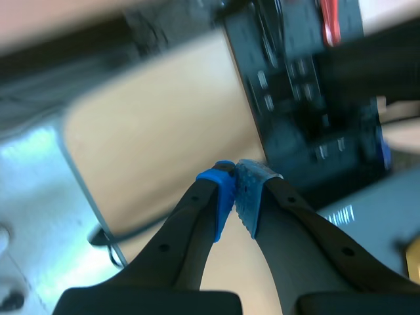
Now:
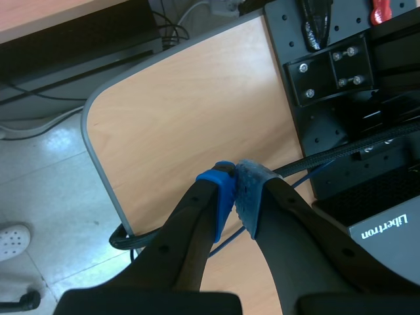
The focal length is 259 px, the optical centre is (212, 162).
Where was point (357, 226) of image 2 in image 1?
hidden
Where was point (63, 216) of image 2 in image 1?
[45, 216]
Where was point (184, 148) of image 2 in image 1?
[155, 153]
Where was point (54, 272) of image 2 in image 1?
[37, 272]
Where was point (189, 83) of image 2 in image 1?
[159, 92]
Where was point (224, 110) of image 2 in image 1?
[191, 117]
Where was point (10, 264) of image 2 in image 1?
out of view
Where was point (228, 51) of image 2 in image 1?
[194, 63]
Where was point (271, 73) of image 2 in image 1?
[234, 82]
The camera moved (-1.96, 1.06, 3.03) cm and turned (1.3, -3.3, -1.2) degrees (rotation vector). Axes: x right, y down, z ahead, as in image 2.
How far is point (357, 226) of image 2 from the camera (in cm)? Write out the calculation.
Same point in image 1: hidden, so can't triangulate
Depth by eye ≈ 27.5 cm
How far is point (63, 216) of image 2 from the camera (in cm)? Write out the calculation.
Same point in image 1: (45, 216)
Lens distortion: small
Corrected for the turn = (45, 216) rotated by (-1.3, 3.3, 1.2) degrees = (64, 217)
Shift in x = 64 − 63 = 1 px, too small to triangulate
Depth by eye ≈ 96.2 cm
